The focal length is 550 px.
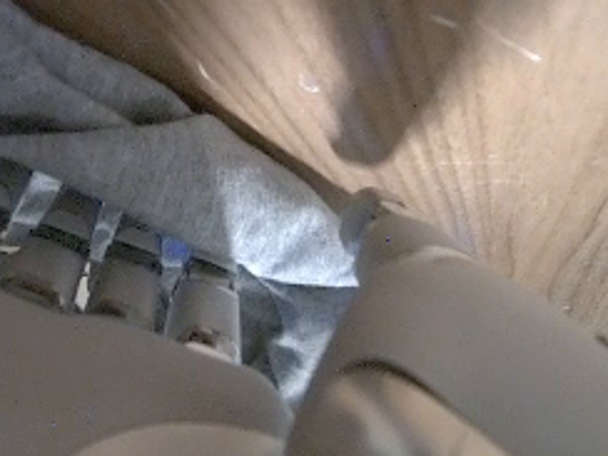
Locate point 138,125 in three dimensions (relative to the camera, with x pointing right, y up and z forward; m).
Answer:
(-0.034, 0.019, 0.106)

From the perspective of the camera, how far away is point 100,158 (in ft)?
0.341

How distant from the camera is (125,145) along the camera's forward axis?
10.5 cm

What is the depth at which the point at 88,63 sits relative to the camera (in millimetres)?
99

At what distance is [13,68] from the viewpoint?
0.300 ft

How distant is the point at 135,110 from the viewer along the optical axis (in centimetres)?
10.8

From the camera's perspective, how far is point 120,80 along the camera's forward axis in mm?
103

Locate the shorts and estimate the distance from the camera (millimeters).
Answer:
[3, 88], 93 millimeters

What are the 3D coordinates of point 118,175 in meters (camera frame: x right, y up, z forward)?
(-0.038, 0.010, 0.107)

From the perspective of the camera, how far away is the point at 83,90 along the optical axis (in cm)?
10.1

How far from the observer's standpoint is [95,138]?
102 millimetres
